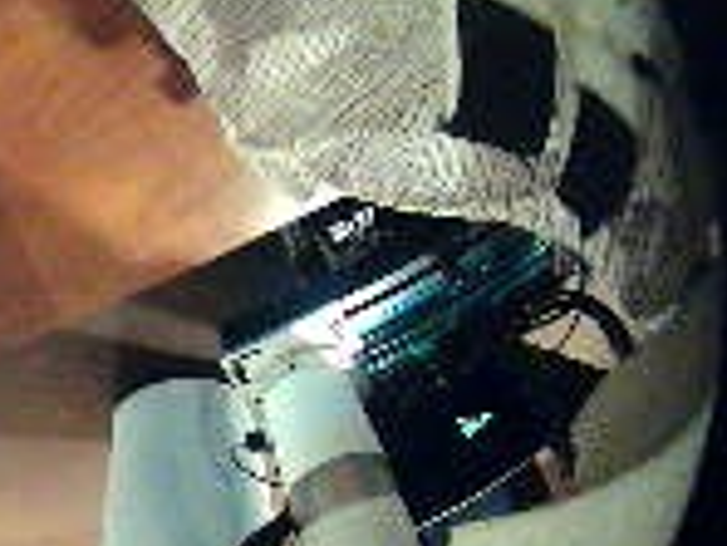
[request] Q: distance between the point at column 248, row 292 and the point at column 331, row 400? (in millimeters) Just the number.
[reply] 834
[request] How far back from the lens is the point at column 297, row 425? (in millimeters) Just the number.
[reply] 333
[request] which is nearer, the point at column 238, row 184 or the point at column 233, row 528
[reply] point at column 238, row 184
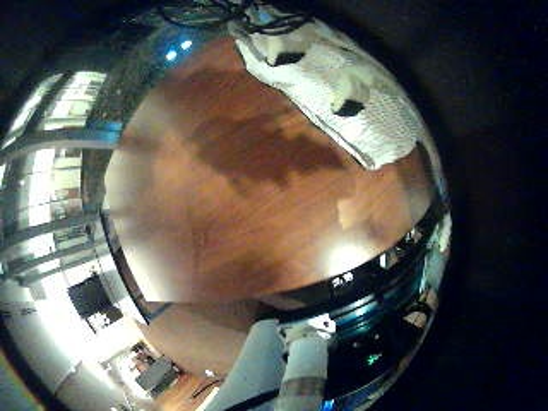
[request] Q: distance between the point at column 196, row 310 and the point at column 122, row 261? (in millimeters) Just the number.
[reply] 1967
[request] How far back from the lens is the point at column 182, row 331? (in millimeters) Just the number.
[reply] 1781
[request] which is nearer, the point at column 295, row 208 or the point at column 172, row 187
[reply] point at column 295, row 208
